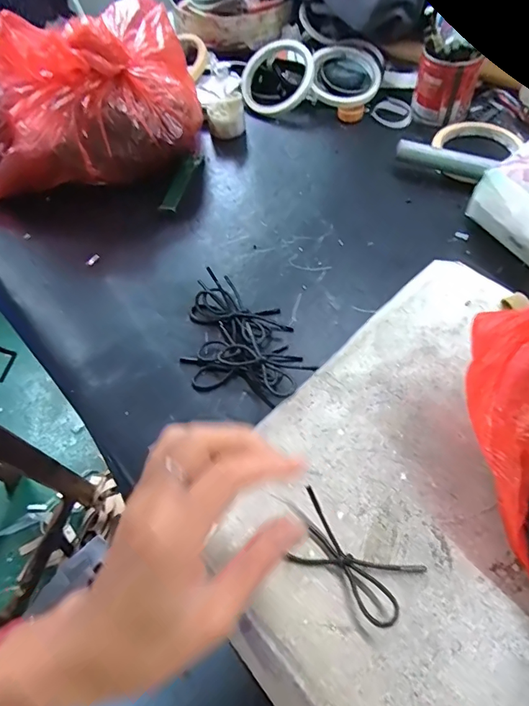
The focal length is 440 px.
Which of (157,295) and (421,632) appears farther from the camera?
(157,295)

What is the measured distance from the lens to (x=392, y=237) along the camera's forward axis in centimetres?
42.4

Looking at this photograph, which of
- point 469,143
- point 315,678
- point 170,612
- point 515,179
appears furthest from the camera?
point 469,143

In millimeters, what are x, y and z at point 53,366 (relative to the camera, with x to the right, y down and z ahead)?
(-172, 11, 360)

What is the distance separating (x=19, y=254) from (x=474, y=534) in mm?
449

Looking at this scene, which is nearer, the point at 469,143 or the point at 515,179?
the point at 515,179

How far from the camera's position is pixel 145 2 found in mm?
511

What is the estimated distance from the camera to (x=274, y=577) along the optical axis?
0.807 ft

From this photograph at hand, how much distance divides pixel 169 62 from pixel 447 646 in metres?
0.56

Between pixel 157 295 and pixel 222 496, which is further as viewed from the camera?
pixel 157 295

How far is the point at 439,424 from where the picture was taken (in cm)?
29.3

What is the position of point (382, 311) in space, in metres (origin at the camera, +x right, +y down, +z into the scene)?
(0.092, -0.033, 0.344)

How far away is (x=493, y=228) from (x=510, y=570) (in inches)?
11.25

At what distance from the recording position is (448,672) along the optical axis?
22.1 cm

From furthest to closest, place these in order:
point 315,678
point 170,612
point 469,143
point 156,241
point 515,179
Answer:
point 469,143, point 156,241, point 515,179, point 315,678, point 170,612

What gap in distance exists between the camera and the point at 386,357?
321mm

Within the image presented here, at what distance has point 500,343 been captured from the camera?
0.786ft

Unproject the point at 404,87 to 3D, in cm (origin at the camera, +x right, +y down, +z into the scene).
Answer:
(17.7, -33.4, 56.1)

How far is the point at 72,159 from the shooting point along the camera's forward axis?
43.1 cm

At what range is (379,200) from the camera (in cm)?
45.0

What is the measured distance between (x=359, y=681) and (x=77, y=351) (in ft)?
0.98

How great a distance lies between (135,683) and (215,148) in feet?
1.68

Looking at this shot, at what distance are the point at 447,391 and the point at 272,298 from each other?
0.17 meters
